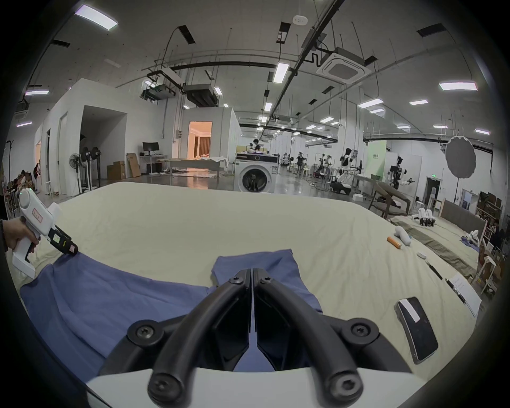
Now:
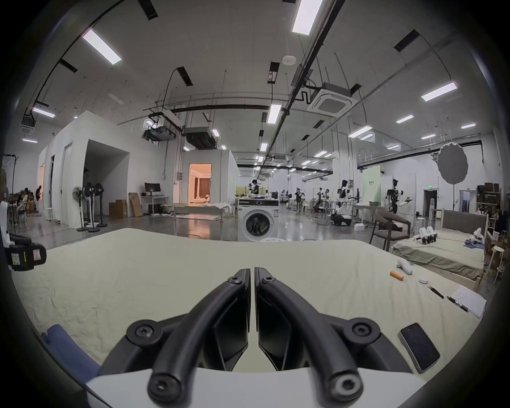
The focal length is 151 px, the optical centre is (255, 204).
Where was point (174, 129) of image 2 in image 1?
[174, 87]
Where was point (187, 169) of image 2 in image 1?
[187, 127]
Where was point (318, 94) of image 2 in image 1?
[329, 58]
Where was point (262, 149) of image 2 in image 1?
[266, 109]
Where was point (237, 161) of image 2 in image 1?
[239, 121]
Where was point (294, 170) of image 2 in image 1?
[298, 133]
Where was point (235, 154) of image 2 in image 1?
[237, 114]
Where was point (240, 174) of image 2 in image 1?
[242, 134]
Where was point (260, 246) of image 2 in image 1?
[252, 195]
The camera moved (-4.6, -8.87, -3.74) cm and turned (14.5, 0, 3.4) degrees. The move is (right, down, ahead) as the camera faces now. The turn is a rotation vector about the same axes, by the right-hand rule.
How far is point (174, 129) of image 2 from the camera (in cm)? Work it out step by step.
In image 1: (174, 87)
Lens distortion: too large to triangulate
Depth ~ 582.5 cm
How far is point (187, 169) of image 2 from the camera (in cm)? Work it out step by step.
In image 1: (187, 127)
Lens distortion: too large to triangulate
Depth ~ 679.3 cm
